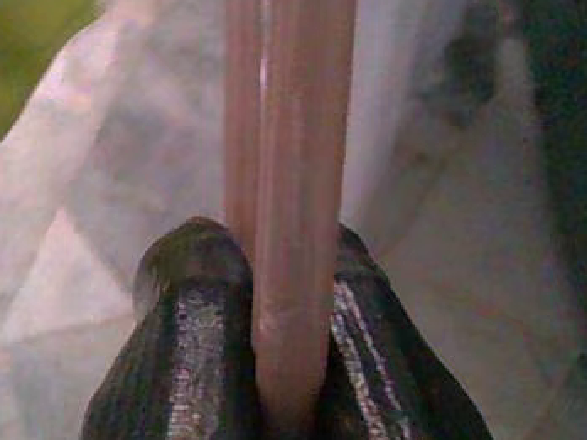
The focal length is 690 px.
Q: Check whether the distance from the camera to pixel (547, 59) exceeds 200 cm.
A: nope
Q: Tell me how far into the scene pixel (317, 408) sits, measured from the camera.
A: approx. 6.5 cm
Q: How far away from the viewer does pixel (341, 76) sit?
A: approx. 6.2 cm
